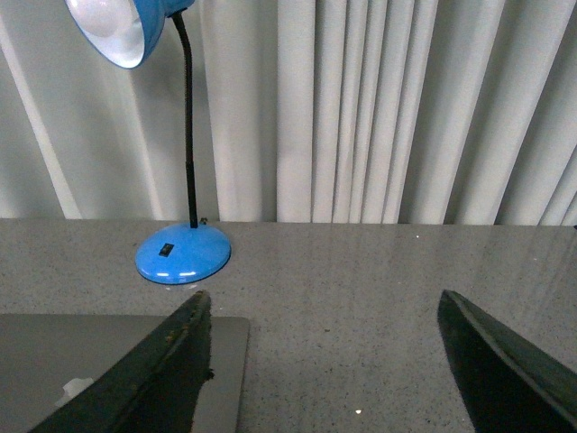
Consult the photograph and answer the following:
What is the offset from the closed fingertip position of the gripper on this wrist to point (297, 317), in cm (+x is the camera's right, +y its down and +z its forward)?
(0.3, 9.5, 34.0)

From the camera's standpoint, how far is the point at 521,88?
505 mm

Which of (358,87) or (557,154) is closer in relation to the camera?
(358,87)

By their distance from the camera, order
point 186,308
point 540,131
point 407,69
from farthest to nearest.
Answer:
1. point 540,131
2. point 407,69
3. point 186,308

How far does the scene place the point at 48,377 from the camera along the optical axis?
356 mm

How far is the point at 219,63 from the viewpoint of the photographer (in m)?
0.49

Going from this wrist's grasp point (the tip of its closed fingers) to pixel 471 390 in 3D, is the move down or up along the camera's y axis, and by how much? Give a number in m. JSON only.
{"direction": "down", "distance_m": 0.019}

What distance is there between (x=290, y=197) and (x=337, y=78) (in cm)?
20.7

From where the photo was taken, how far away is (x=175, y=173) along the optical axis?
0.60 metres

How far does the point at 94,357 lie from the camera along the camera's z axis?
0.38 m

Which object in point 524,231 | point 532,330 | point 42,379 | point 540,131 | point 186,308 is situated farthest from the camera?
point 524,231

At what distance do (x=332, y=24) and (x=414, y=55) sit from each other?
118 millimetres

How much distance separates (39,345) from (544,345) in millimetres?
565

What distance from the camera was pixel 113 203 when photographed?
659 mm

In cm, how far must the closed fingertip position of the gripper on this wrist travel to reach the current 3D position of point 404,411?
30.1

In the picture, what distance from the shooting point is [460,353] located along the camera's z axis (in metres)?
0.09

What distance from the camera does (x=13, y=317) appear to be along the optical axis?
42.2 cm

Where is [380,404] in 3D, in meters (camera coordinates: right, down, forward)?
(0.087, 0.177, 0.343)

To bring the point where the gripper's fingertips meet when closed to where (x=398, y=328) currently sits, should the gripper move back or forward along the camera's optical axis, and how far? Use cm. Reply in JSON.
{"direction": "forward", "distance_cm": 32.4}

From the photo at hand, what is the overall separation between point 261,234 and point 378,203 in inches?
8.06

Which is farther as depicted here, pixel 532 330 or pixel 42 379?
pixel 532 330

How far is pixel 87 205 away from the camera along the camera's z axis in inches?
24.86

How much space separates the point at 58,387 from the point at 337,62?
0.49 m

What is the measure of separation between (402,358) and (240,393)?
176 millimetres

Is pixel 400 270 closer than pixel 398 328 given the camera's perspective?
No

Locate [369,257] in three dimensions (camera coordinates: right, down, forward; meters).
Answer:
(0.122, 0.056, 0.546)

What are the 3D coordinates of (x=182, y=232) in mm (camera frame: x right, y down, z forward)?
(-164, 18, 552)
